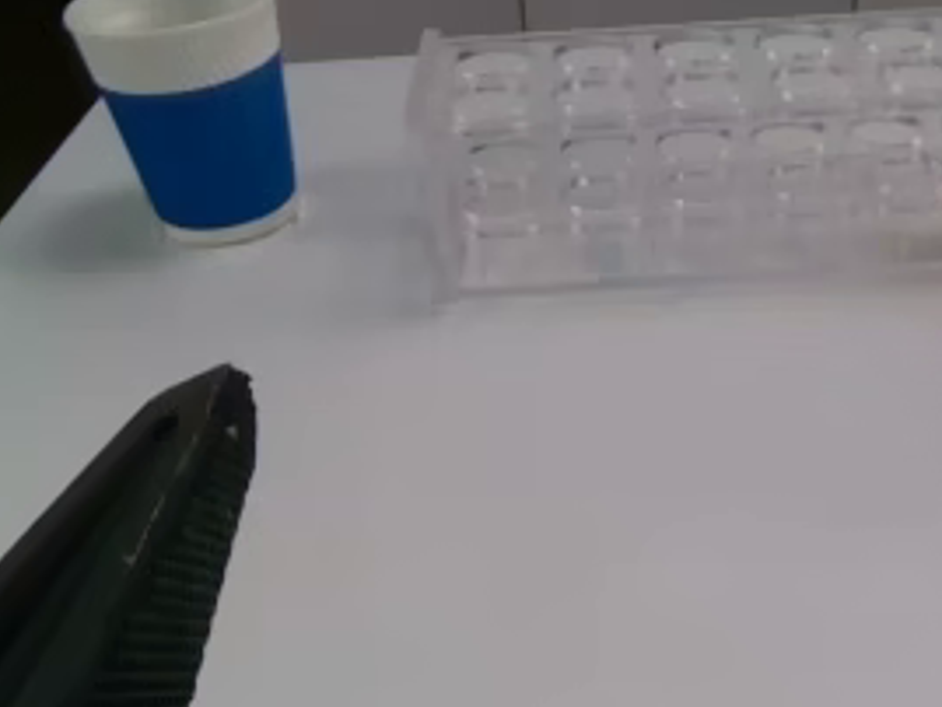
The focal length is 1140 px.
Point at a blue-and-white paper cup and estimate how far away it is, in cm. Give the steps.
Pixel: (190, 68)
Edge pixels: (113, 114), (283, 96)
Size in pixels = sqrt((283 - 113)^2 + (114 - 96)^2) = 171 px
Physical size ≈ 6.3 cm
Distance = focal length * physical size / size in pixels = 1140 * 6.3 / 171 = 42.0 cm
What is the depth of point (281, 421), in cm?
37.0
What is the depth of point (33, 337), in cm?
41.7
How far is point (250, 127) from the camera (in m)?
0.433
